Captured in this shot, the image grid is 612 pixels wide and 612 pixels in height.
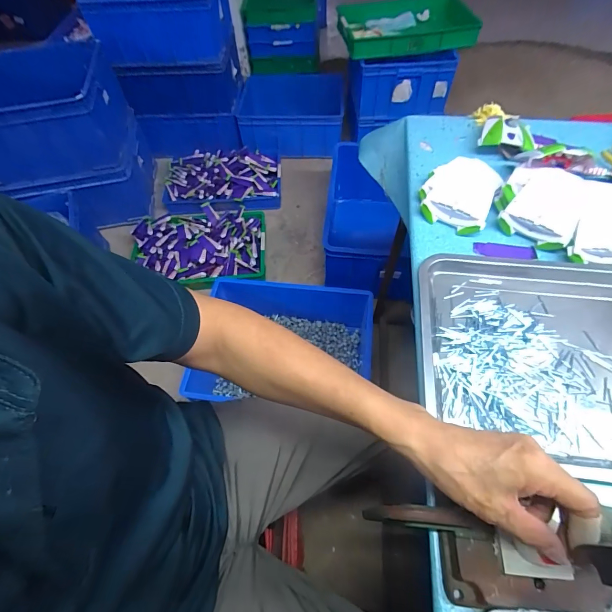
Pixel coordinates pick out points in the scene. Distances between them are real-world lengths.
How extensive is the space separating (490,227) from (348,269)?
658mm

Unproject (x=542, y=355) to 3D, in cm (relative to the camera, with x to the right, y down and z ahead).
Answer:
(30.2, 6.4, 44.4)

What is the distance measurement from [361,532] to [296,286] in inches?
28.83

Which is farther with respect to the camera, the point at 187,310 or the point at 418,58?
the point at 418,58

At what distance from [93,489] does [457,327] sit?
1.411 ft

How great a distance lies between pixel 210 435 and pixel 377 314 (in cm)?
90.1

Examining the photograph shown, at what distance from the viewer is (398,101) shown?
1.517m

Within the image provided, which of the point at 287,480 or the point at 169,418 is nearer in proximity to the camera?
the point at 169,418

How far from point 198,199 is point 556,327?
141.1 centimetres

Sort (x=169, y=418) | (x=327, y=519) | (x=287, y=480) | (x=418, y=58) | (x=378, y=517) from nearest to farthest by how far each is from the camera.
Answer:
(x=378, y=517) < (x=169, y=418) < (x=287, y=480) < (x=327, y=519) < (x=418, y=58)

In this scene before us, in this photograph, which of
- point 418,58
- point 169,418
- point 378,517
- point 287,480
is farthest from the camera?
point 418,58

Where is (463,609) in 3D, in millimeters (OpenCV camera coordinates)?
(146, 282, 321)

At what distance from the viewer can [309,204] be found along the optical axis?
1.625 metres

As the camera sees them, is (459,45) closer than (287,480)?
No

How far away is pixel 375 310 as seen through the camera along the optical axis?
1.293 metres

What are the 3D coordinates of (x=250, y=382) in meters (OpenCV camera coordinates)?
(-0.059, 0.081, 0.368)

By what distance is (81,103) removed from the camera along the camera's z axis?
1.132 metres

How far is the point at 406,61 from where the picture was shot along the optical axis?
1385 mm

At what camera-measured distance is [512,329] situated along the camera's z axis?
45.4 cm

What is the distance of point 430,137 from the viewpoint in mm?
673

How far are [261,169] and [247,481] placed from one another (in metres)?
1.388

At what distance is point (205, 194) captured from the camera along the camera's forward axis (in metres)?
1.516

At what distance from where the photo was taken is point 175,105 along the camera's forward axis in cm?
153.4
